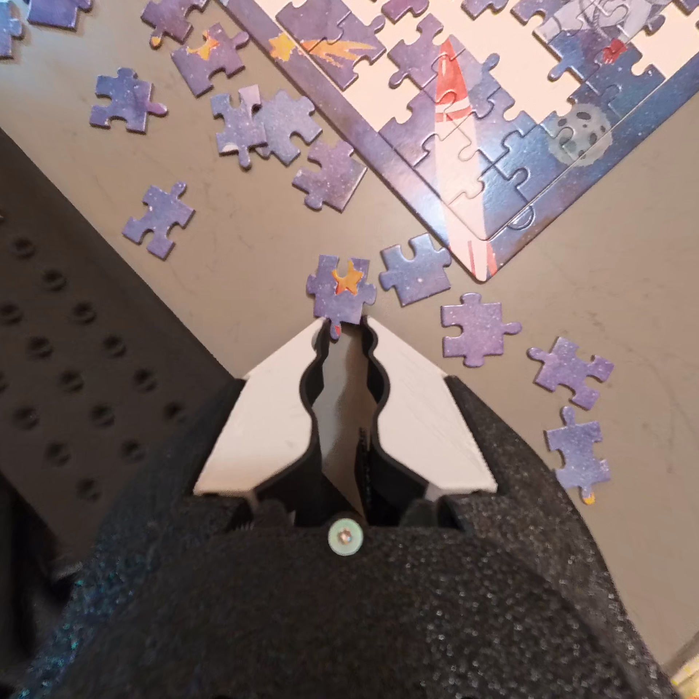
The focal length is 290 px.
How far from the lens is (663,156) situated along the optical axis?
151mm

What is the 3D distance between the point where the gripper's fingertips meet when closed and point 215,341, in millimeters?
72

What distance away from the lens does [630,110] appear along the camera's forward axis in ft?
0.50

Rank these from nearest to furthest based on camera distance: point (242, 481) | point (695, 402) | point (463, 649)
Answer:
point (463, 649)
point (242, 481)
point (695, 402)

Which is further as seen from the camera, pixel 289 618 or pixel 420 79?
pixel 420 79

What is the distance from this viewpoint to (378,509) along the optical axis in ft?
0.50

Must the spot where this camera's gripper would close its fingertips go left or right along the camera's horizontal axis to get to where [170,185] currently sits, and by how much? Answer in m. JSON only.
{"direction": "left", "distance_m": 0.095}

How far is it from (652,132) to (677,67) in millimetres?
36

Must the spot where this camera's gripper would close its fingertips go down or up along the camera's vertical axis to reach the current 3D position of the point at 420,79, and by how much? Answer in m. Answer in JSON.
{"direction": "up", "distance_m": 0.127}

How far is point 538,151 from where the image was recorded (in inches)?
6.01

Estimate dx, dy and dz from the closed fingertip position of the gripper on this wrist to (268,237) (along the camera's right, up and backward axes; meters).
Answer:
(-0.042, 0.045, -0.004)

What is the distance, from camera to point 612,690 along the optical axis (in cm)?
3.7

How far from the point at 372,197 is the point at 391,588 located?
0.16 metres

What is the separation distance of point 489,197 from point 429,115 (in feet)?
0.17

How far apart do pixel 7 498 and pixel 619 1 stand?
0.40m

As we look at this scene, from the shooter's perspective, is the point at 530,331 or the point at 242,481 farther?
the point at 530,331

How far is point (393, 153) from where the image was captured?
0.508 ft

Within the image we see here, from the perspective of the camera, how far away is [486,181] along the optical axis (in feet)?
0.50

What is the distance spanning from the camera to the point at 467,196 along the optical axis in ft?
0.50

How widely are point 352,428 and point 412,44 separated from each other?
0.20m

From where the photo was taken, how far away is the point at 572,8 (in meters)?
0.15

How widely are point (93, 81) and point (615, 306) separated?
11.93 inches

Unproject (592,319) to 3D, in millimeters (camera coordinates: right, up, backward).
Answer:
(125, 16, -151)

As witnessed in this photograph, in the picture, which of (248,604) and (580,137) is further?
(580,137)

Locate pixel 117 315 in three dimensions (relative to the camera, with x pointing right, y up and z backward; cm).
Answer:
(-11.1, 1.6, -14.0)

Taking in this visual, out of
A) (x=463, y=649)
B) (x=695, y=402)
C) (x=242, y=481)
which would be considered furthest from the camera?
(x=695, y=402)

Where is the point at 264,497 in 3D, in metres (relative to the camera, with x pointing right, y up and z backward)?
(-0.018, -0.032, -0.063)
